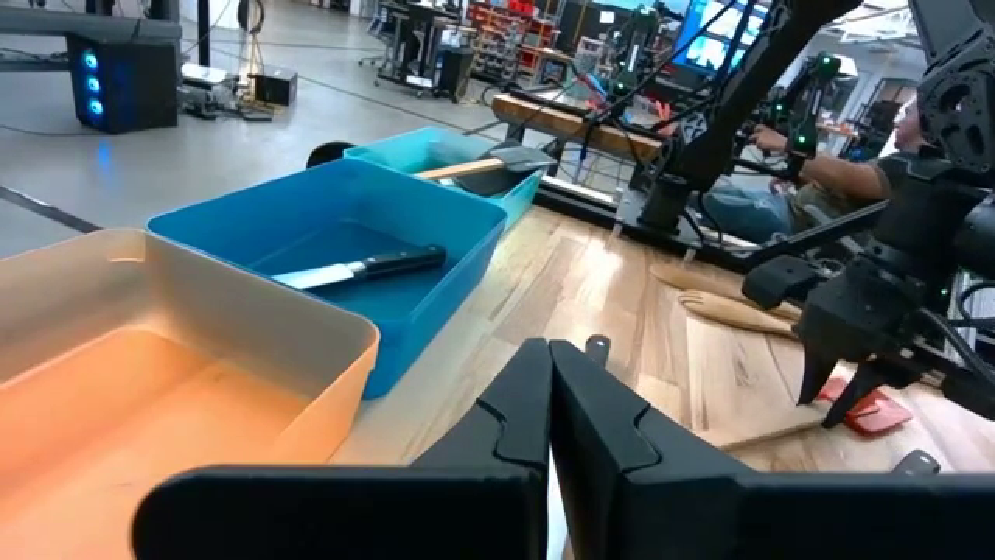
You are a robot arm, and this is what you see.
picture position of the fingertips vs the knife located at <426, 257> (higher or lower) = Lower
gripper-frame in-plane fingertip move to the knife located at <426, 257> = Left 3.3 in / down 3.4 in
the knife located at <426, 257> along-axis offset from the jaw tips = 14.7 in
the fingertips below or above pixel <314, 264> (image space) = Below
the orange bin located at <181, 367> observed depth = 12.0 in
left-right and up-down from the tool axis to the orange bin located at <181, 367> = Left 8.1 in / down 3.8 in
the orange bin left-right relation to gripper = Left
